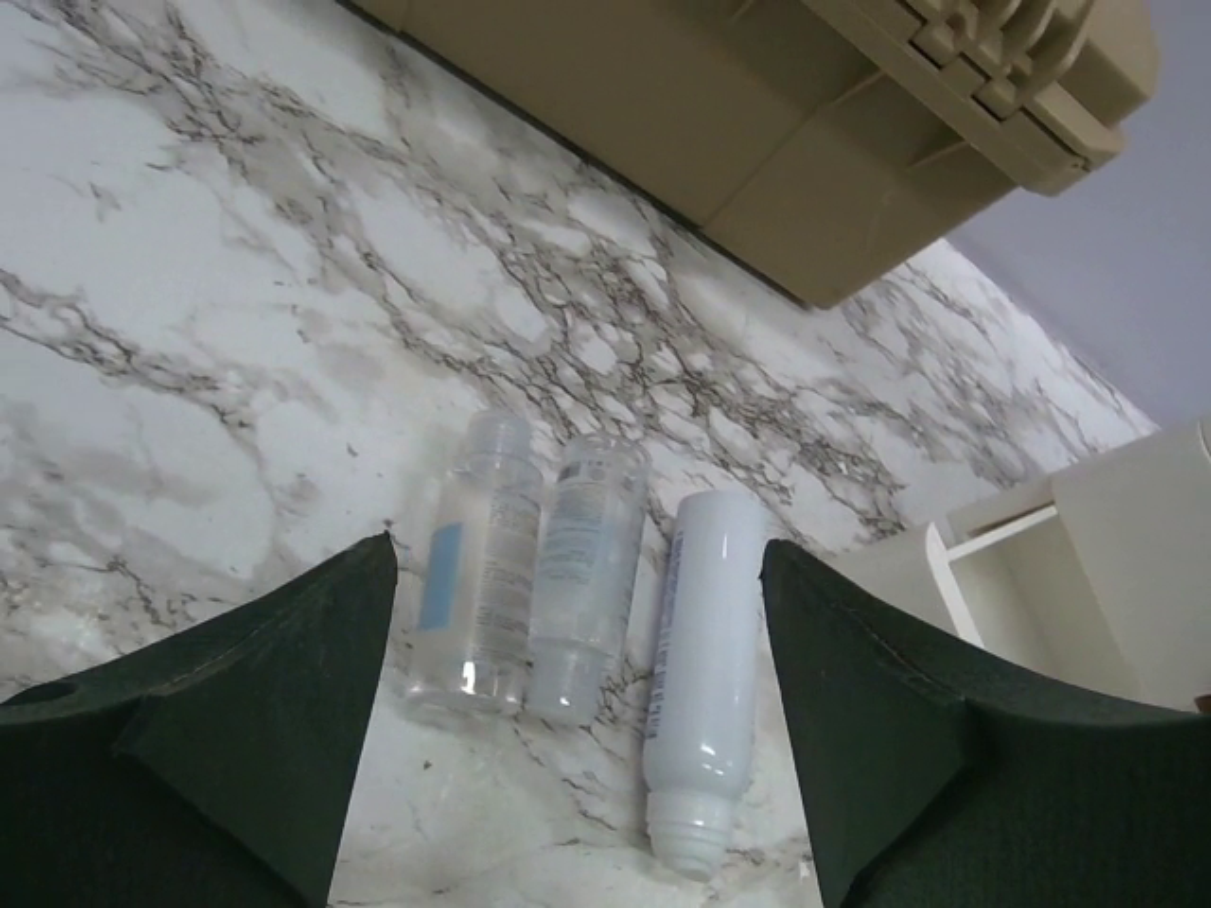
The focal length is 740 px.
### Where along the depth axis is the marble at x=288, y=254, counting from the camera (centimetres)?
about 32.1 cm

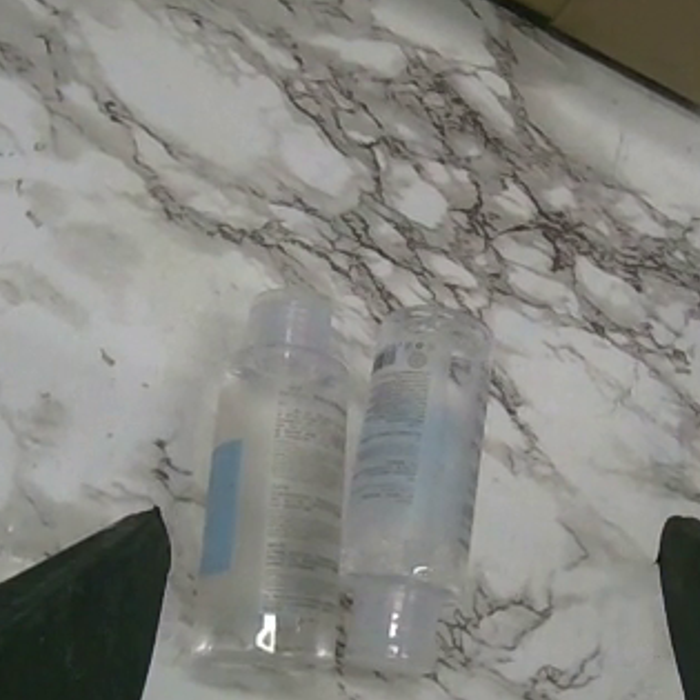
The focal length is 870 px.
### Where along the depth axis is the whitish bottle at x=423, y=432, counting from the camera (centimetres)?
about 27.5 cm

